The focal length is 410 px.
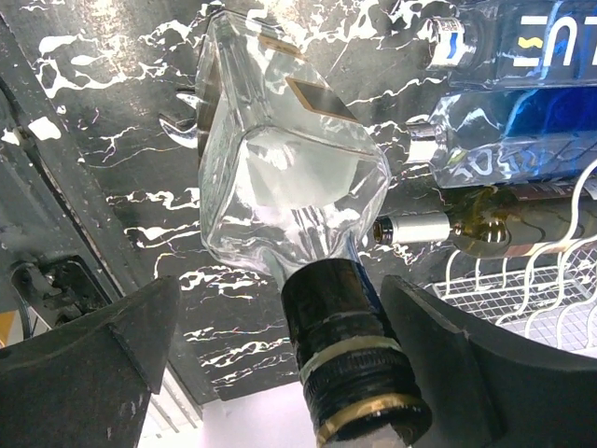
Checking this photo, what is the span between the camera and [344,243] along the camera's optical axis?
0.452 ft

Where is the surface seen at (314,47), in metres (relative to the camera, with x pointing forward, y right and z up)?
(0.311, 0.012, 0.135)

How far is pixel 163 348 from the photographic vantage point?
0.126m

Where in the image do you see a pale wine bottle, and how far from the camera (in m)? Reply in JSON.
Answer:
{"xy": [486, 229], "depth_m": 0.400}

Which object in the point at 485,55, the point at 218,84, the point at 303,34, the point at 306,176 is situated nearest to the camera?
the point at 306,176

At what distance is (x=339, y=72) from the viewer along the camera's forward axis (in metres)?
0.328

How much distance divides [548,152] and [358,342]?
1.015ft

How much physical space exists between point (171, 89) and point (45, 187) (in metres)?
0.142

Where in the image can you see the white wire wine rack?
[579,252]

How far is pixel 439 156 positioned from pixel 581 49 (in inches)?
4.41

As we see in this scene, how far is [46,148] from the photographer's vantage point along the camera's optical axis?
0.319 m

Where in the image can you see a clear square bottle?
[281, 187]

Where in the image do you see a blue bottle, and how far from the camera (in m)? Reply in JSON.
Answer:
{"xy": [561, 103], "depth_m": 0.314}

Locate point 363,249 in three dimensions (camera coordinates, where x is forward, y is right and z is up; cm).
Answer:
(46.9, 7.4, -3.0)

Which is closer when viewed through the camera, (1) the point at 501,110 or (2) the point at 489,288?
(1) the point at 501,110

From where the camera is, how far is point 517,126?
31.3cm

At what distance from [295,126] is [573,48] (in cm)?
23.9

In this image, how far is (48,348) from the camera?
0.253 feet

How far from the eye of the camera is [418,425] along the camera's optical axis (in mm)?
96

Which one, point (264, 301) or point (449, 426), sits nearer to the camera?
point (449, 426)

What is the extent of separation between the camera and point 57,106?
29.5 cm
